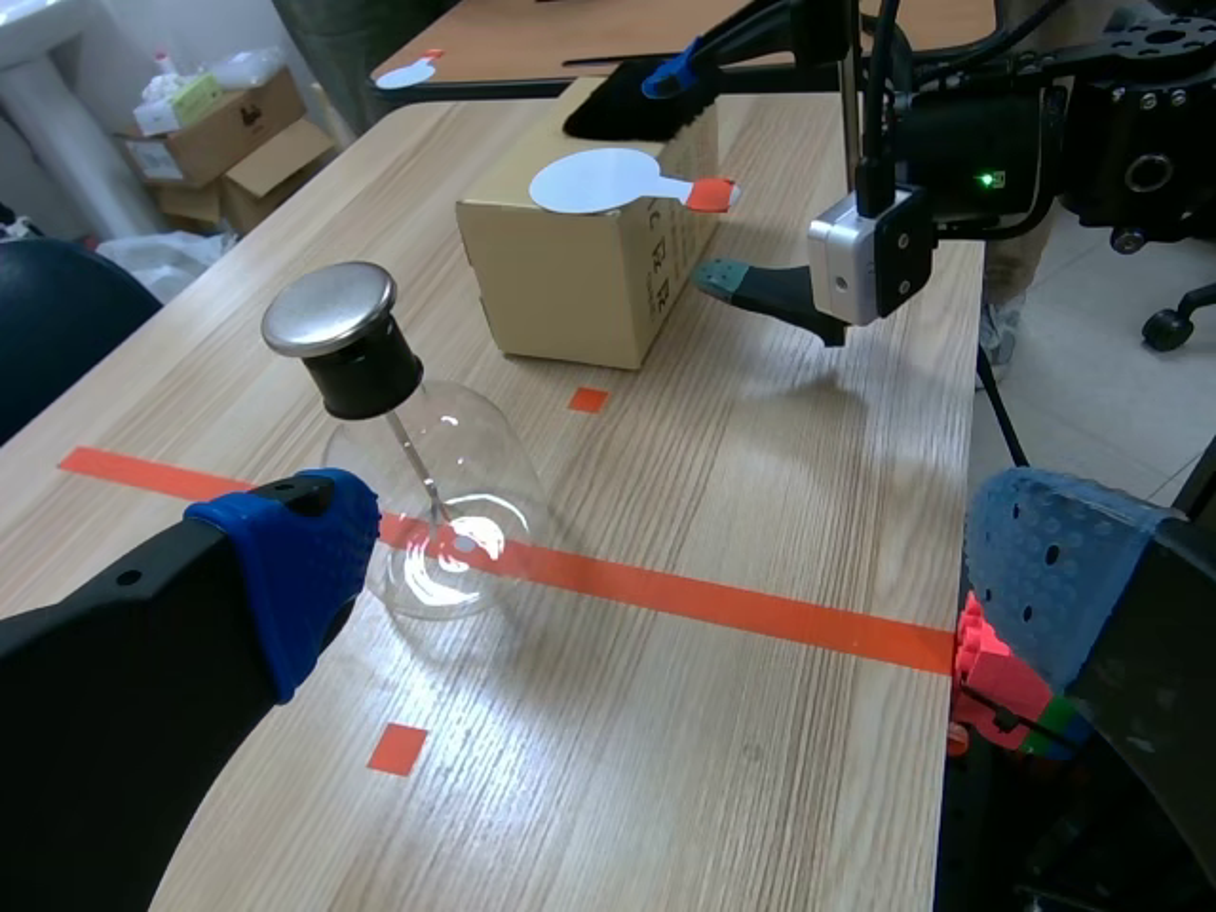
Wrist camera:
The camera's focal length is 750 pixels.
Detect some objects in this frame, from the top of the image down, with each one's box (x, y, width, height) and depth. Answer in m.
1. white sink: [0, 0, 162, 239]; 1.903 m
2. white plastic bag: [207, 48, 78, 43]; 2.013 m
3. black brush: [562, 57, 158, 85]; 0.442 m
4. white paper circle: [376, 59, 59, 30]; 0.860 m
5. brown cardboard box: [120, 68, 184, 120]; 1.888 m
6. white plastic bag: [141, 74, 49, 29]; 1.865 m
7. brown cardboard box: [456, 80, 262, 289]; 0.410 m
8. brown cardboard box: [156, 120, 178, 114]; 2.003 m
9. white paper circle: [530, 148, 129, 67]; 0.396 m
10. white plastic bag: [97, 232, 139, 72]; 1.858 m
11. black chair: [0, 238, 160, 207]; 0.568 m
12. clear glass bottle: [262, 262, 287, 357]; 0.314 m
13. red toy block: [952, 595, 101, 154]; 0.275 m

